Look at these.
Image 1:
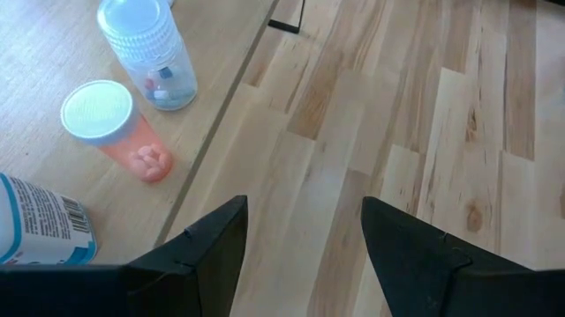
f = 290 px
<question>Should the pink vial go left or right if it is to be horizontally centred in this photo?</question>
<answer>right</answer>
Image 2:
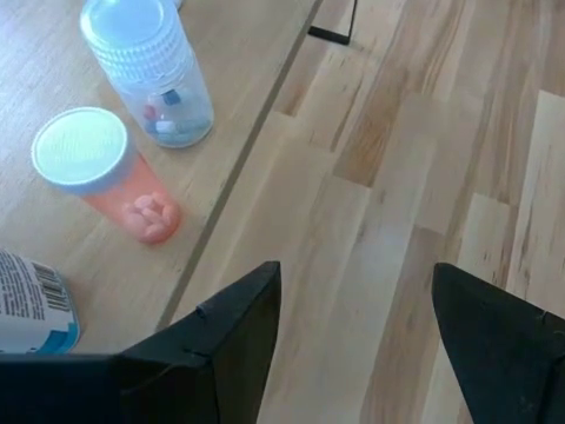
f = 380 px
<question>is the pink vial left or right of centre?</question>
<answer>left</answer>
